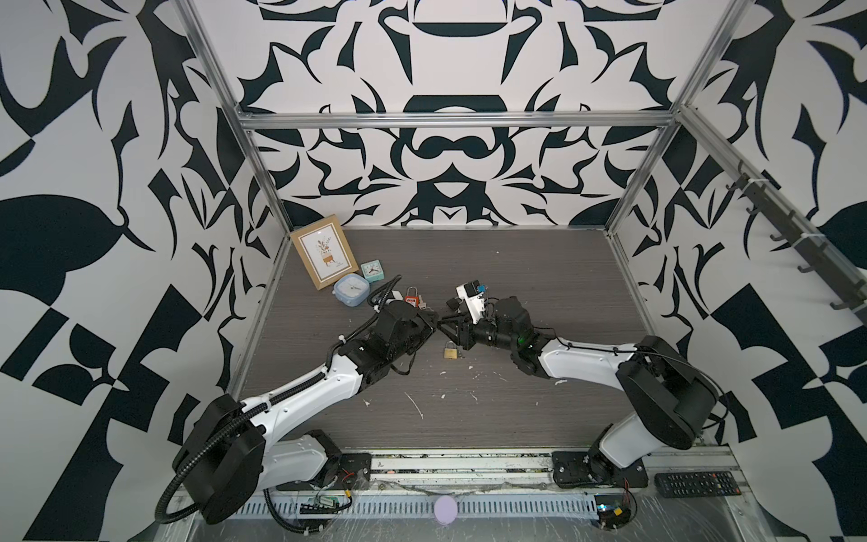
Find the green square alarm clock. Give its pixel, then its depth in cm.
(373, 271), 109.1 cm
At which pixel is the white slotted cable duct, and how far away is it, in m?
(496, 506), 0.721 m
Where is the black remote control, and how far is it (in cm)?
(710, 483), 73.4 cm
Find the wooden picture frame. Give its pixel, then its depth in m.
(326, 254), 1.048 m
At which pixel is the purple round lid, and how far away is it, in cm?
(445, 509), 63.7 cm
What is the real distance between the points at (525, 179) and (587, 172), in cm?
19.7
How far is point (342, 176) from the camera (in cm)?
112.2
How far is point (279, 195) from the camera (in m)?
1.169
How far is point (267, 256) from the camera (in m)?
1.155
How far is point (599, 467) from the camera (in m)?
0.658
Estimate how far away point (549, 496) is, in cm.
73.0
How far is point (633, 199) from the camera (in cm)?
115.9
